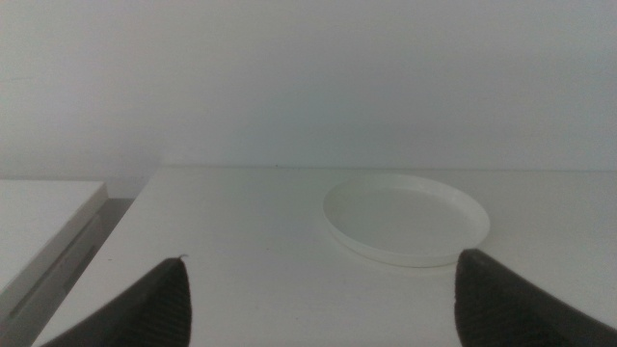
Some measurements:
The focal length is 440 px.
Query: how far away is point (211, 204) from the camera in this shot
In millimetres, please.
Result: 531
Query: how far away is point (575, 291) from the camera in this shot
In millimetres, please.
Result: 392
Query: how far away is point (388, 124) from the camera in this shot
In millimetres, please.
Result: 617
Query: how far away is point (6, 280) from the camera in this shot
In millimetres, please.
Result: 393
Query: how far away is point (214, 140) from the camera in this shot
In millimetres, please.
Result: 624
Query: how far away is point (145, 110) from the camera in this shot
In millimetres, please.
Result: 603
